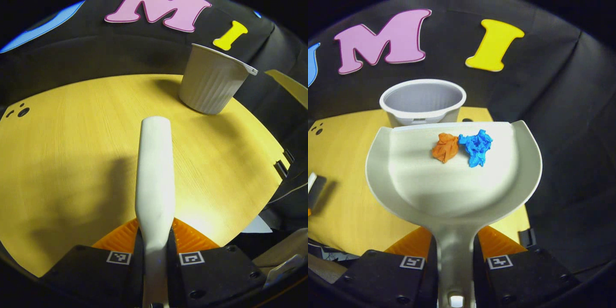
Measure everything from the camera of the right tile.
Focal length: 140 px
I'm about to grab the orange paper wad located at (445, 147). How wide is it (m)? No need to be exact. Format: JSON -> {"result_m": 0.03}
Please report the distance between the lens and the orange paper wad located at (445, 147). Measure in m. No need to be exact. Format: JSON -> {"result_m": 0.18}
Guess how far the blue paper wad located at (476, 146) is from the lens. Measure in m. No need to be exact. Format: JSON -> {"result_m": 0.18}
